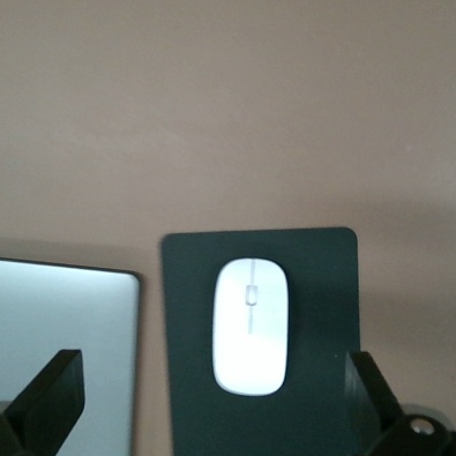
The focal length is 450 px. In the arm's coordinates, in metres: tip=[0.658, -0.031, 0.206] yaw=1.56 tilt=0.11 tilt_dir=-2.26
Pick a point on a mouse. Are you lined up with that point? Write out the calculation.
Mouse: at (251, 298)
Where the gripper would land: (250, 280)
Gap right in the image ≈ 0.000 m
Gap up in the image ≈ -0.013 m
Image right, in the arm's axes = (cos(yaw), sin(yaw)) = (cos(1.56), sin(1.56)) = (0.011, 1.000)
Image up, in the arm's axes = (-sin(yaw), cos(yaw)) = (-1.000, 0.011)
Move = gap right × image right + gap up × image up = 0.000 × (0.011, 1.000) + (-0.013) × (-1.000, 0.011) = (0.013, 0.000) m
New position = tip + move = (0.658, -0.031) + (0.013, 0.000) = (0.671, -0.031) m
Length of the move = √(0.013² + 0.000²) = 0.013 m
Lined up (within 0.02 m)? 0.013 < 0.02, so yes
